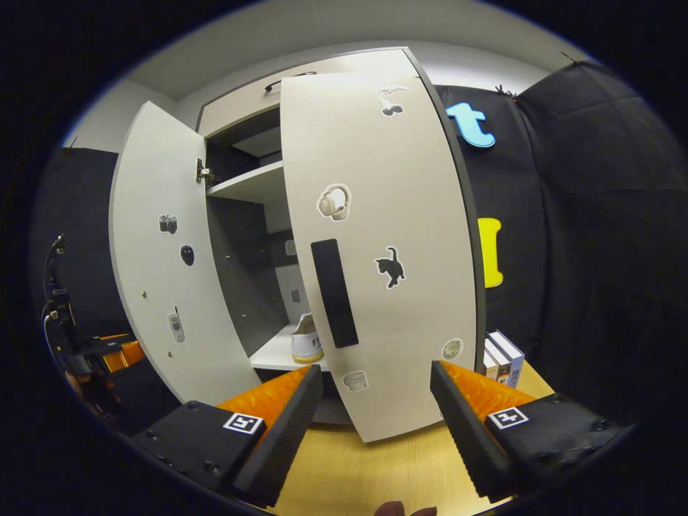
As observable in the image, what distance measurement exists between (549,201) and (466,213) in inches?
31.91

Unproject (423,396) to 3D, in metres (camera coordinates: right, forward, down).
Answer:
(0.145, 0.349, 0.305)

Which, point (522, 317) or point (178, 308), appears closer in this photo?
point (178, 308)

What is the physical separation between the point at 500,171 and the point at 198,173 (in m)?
1.06

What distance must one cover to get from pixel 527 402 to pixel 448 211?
317mm

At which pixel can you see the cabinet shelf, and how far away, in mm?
[272, 356], 490 mm

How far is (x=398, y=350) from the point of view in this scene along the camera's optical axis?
0.33 meters

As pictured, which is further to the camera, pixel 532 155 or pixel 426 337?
pixel 532 155

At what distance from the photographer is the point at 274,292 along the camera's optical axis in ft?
2.26

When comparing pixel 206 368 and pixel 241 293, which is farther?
pixel 241 293

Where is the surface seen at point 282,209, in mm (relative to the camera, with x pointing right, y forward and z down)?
(-200, 700, -174)

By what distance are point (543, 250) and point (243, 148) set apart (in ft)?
4.11

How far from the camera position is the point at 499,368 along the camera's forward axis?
402 mm

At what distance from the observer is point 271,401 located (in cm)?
9.2

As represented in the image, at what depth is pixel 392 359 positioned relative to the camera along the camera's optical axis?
33.4cm

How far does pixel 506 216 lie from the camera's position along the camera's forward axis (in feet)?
2.54

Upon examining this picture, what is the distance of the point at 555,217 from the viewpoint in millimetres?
663

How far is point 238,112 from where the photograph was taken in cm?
38.4
